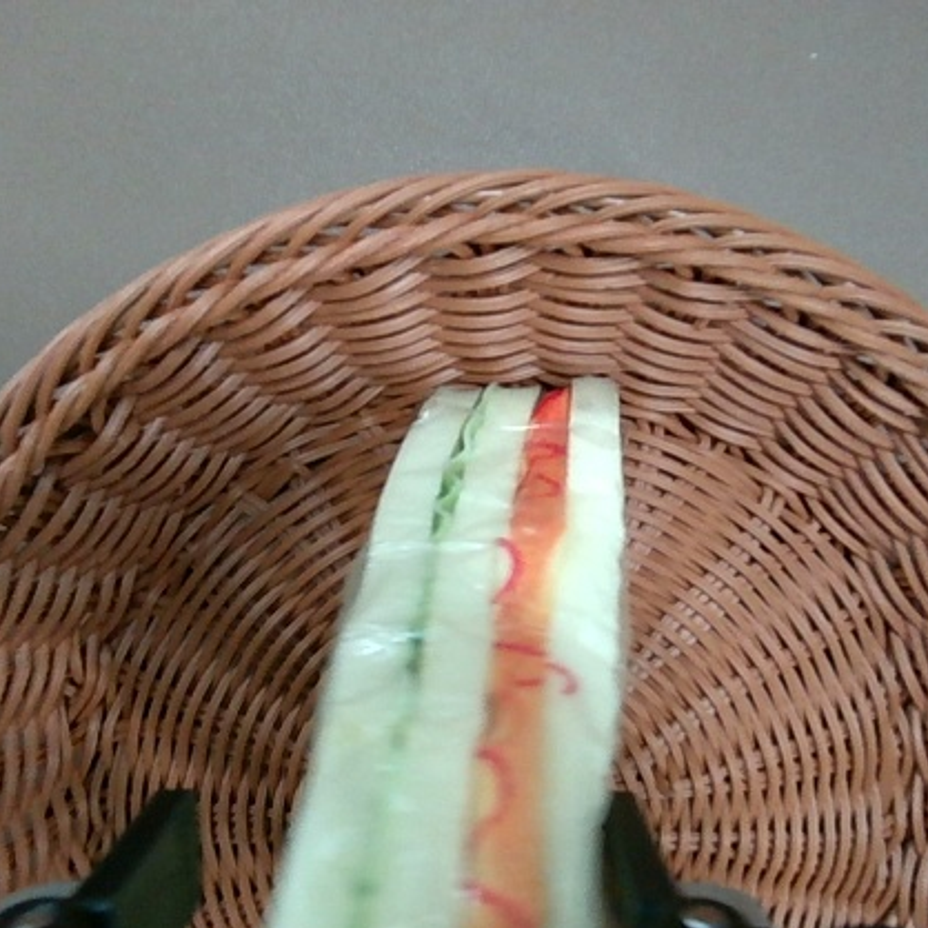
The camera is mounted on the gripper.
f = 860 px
1. To line the tool tip up with the sandwich, do you move up or down in the image?
up
2. Tell me if the sandwich is further right than the fingers. Answer yes or no.
yes
3. Range to the sandwich in inches? A rough figure will do. Number only.
6
